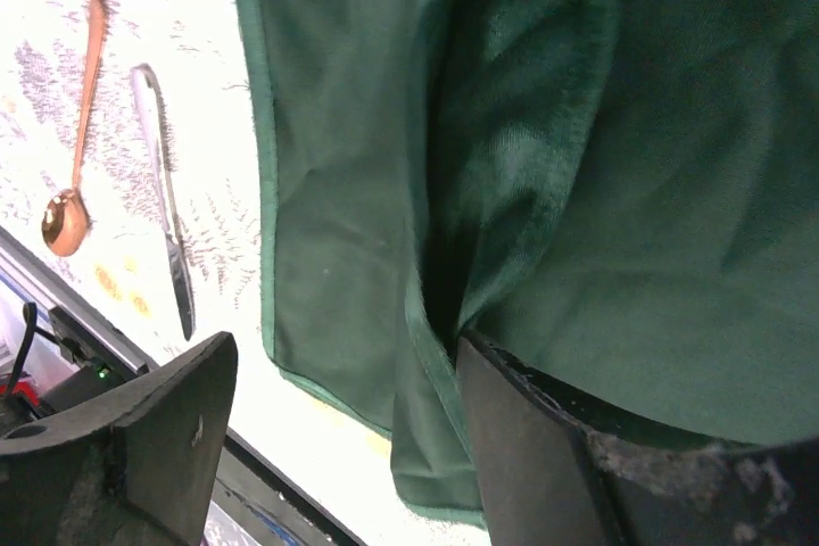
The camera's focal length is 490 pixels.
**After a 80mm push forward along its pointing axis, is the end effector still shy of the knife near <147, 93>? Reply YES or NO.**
YES

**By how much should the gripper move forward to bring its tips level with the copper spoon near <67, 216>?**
177mm

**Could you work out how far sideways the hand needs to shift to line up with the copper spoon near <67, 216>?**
Left 201mm

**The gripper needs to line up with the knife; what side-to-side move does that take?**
Left 99mm

